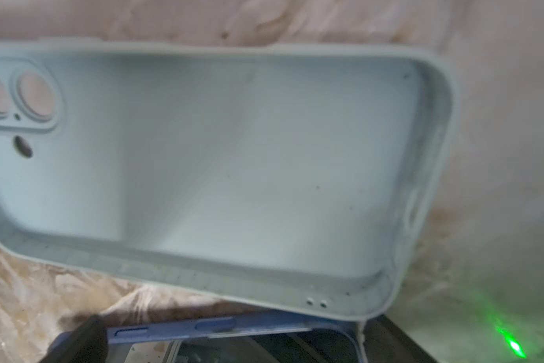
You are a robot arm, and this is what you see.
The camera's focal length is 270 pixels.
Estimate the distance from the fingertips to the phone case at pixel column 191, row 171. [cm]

I'd put it at 5.5 cm.

